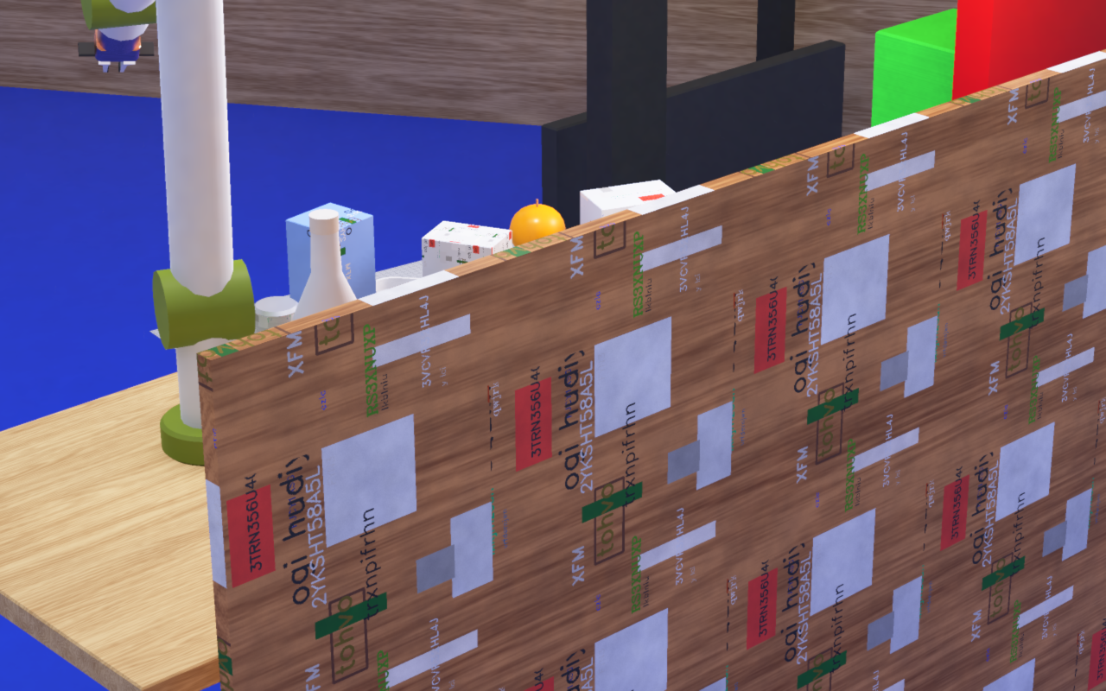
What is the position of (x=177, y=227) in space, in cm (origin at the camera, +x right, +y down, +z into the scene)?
(-39.0, -12.3, 253.9)

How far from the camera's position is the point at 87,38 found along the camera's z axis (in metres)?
5.94

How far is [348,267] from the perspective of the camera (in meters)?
2.76

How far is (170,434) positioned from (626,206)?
77.6 cm

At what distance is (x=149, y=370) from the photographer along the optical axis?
14.627 ft

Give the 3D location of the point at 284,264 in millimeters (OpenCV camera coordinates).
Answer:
(-542, -163, 4936)

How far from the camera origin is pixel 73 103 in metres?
5.92

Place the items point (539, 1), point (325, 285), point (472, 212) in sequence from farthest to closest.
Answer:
1. point (539, 1)
2. point (472, 212)
3. point (325, 285)

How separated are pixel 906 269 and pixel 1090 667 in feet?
2.51

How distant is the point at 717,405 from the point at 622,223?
26.0cm

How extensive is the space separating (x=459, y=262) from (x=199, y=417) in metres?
0.36

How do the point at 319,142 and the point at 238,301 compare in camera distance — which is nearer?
the point at 238,301

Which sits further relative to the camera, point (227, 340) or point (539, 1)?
point (539, 1)

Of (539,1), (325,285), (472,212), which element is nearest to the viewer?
(325,285)

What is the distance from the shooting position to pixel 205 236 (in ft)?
8.33

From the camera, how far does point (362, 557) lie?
2126mm

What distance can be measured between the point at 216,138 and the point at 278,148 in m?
3.12

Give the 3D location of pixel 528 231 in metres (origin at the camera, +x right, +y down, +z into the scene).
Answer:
(-0.032, -0.148, 3.149)

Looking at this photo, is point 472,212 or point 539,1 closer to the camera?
point 472,212

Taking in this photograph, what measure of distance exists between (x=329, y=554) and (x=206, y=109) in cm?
58.4

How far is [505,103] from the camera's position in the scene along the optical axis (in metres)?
5.74

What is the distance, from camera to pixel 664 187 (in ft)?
10.54

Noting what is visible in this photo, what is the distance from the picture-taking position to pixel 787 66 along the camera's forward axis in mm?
5237
